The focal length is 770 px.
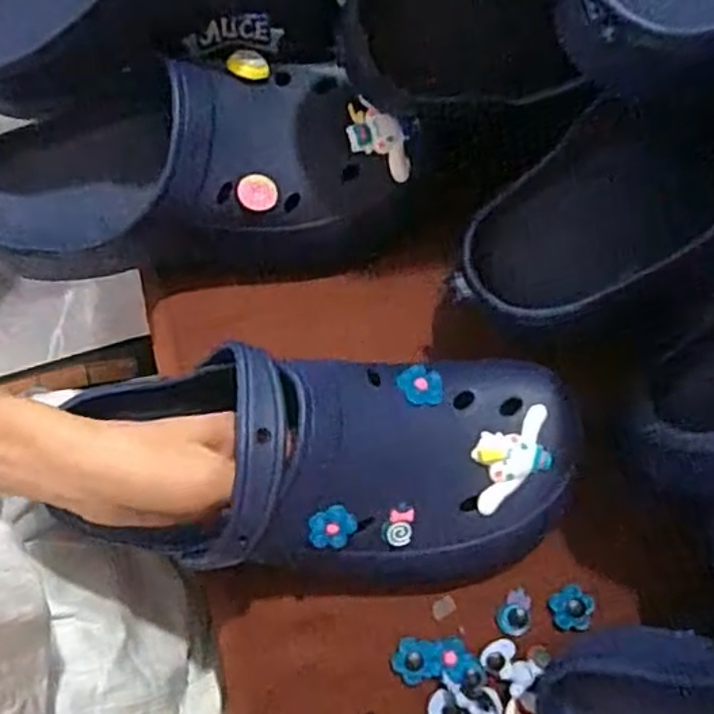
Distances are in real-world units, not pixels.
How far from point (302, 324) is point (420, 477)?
173 mm

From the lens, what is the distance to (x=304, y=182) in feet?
1.522

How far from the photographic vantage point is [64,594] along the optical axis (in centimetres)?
43.2

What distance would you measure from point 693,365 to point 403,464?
167mm

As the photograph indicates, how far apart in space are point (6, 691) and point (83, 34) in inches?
13.31

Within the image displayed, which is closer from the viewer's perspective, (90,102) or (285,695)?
(285,695)

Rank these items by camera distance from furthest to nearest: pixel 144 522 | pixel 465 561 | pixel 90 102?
pixel 90 102, pixel 465 561, pixel 144 522

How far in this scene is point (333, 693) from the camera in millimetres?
433

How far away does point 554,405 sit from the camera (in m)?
0.425

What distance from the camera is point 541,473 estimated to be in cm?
41.0

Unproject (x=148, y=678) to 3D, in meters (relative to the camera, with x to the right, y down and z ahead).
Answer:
(-0.124, 0.190, 0.444)

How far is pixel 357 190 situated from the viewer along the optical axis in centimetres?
46.8

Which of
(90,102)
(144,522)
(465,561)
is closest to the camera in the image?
(144,522)

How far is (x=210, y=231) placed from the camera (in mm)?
462

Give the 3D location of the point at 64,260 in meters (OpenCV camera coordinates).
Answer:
(-0.177, -0.058, 0.470)

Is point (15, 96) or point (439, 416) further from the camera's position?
point (15, 96)

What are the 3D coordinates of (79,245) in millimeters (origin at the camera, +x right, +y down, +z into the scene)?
(-164, -65, 460)

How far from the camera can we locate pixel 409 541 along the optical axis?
0.406 metres

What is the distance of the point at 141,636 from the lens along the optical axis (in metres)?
0.457

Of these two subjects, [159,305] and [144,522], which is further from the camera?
[159,305]

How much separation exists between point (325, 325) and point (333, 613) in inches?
7.64

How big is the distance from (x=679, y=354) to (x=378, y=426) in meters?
0.169

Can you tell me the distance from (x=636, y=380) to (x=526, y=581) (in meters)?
0.133
